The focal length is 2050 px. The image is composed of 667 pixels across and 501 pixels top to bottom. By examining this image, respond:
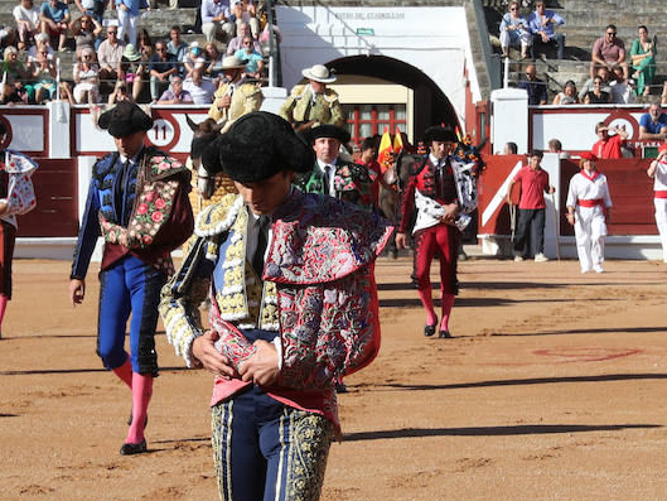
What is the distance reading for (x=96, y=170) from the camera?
32.7ft

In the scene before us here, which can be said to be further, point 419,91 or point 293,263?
point 419,91

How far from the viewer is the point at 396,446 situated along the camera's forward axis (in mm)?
9946

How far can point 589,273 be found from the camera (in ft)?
76.4

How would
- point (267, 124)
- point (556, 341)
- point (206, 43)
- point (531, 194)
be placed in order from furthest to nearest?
1. point (206, 43)
2. point (531, 194)
3. point (556, 341)
4. point (267, 124)

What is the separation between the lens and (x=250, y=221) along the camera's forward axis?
15.8 ft

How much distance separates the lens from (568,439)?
10.1m

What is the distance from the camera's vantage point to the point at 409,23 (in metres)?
33.1

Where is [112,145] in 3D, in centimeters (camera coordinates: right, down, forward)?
(-297, -141, 2763)

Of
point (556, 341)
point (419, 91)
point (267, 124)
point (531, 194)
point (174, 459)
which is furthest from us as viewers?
point (419, 91)

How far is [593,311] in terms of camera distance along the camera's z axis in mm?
17794

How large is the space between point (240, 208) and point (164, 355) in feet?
30.6

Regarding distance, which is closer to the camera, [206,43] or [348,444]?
[348,444]

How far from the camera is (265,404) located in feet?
15.8

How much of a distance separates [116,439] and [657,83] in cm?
2215

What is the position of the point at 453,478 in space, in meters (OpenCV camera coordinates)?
(0.53, 1.00, 8.99)

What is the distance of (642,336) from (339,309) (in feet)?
36.2

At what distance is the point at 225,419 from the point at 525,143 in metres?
24.0

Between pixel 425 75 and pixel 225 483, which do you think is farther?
pixel 425 75

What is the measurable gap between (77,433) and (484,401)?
2463 mm

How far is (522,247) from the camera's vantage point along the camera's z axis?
25996 mm

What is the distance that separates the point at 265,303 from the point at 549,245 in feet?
71.2

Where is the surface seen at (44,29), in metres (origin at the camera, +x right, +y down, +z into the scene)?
(-4.31, -3.29, 30.68)
